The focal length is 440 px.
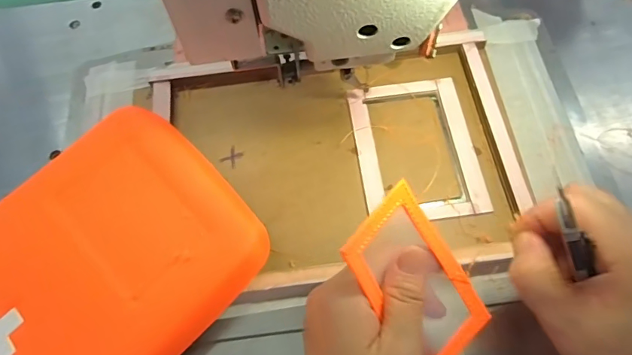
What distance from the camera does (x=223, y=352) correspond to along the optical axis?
0.307 meters

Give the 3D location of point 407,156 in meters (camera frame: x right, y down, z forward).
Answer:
(0.074, -0.017, 0.354)

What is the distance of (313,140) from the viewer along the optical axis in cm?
36.4

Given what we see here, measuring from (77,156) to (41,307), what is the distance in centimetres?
11.0

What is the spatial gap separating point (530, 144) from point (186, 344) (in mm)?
299

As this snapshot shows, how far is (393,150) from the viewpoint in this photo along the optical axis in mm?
357

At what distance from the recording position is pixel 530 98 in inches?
14.56

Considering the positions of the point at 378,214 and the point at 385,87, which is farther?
the point at 385,87

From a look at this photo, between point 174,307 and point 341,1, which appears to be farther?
point 174,307

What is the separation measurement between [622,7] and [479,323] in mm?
331

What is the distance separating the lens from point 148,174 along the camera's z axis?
1.082 feet

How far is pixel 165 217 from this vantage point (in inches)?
12.37

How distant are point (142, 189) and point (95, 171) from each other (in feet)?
0.134

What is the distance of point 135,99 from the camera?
39.0 centimetres

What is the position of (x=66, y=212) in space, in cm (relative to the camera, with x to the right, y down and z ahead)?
(-18.3, 2.6, 32.3)

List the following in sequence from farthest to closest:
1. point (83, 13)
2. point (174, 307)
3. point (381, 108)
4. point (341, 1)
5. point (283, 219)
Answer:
point (83, 13)
point (381, 108)
point (283, 219)
point (174, 307)
point (341, 1)

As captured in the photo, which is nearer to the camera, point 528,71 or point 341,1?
point 341,1

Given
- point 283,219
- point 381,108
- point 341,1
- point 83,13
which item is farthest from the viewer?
point 83,13

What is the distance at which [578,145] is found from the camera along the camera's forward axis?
351mm

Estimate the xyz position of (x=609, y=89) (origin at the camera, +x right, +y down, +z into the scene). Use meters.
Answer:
(0.250, -0.075, 0.373)

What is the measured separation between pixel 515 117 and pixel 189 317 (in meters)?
0.297

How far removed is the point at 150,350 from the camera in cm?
29.0

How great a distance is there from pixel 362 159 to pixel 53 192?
236 millimetres
